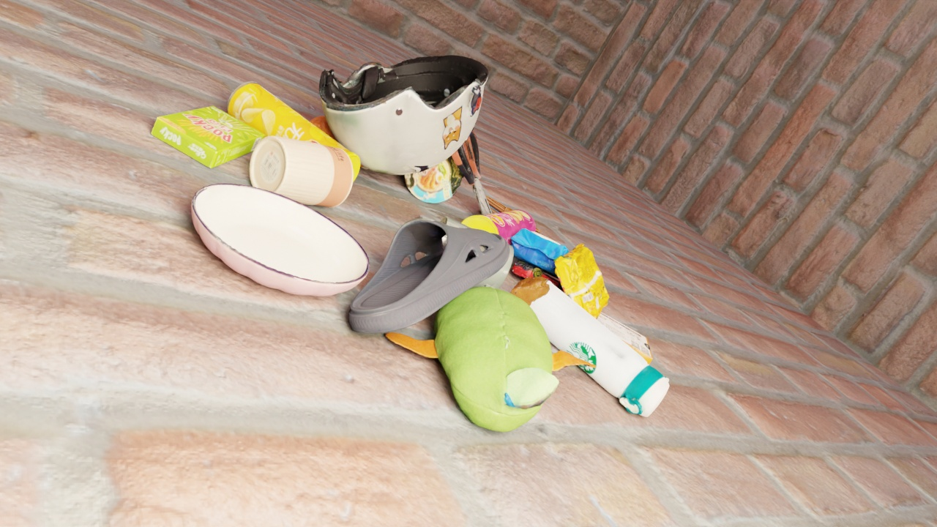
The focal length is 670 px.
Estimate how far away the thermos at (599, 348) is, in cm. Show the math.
Edges: (536, 298), (659, 404)
True size parallel to the image plane ≈ 22.0 cm
Size in pixels = sqrt((659 - 536)^2 + (404 - 298)^2) = 162 px
Distance from the camera = focal length * true size / size in pixels = 670 * 22.0 / 162 = 91.0 cm
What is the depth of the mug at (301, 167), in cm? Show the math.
Edges: (250, 156), (353, 183)
True size parallel to the image plane ≈ 13.9 cm
Size in pixels = sqrt((353 - 250)^2 + (183 - 156)^2) = 106 px
Distance from the camera = focal length * true size / size in pixels = 670 * 13.9 / 106 = 87.9 cm
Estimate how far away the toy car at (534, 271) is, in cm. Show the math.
Edges: (510, 269), (561, 285)
True size parallel to the image plane ≈ 8.7 cm
Size in pixels = sqrt((561 - 510)^2 + (285 - 269)^2) = 53 px
Distance from the camera = focal length * true size / size in pixels = 670 * 8.7 / 53 = 110.0 cm
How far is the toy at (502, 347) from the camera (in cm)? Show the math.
Edges: (444, 306), (534, 416)
True size parallel to the image plane ≈ 15.2 cm
Size in pixels = sqrt((534 - 444)^2 + (416 - 306)^2) = 142 px
Distance from the camera = focal length * true size / size in pixels = 670 * 15.2 / 142 = 71.7 cm
